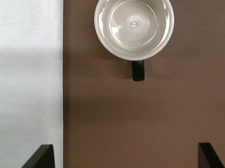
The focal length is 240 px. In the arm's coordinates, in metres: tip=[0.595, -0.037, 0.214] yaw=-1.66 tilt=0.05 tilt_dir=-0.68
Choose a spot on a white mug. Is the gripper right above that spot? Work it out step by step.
White mug: at (134, 19)
Spot straight below the gripper: (130, 86)
Offset right in the image ≈ 0.007 m
Offset up in the image ≈ 0.103 m
Image right, in the arm's axes = (cos(yaw), sin(yaw)) = (cos(-1.66), sin(-1.66)) = (-0.089, -0.996)
Image up, in the arm's axes = (-sin(yaw), cos(yaw)) = (0.996, -0.089)
Move = offset right * image right + offset up * image up = 0.007 * (-0.089, -0.996) + 0.103 * (0.996, -0.089) = (0.102, -0.016) m
Goal = tip + move = (0.595, -0.037) + (0.102, -0.016) = (0.697, -0.053) m
Distance to move = sqrt(0.102^2 + (-0.016)^2) = 0.103 m
Lined up (within 0.02 m)? 0.103 >= 0.02, so no
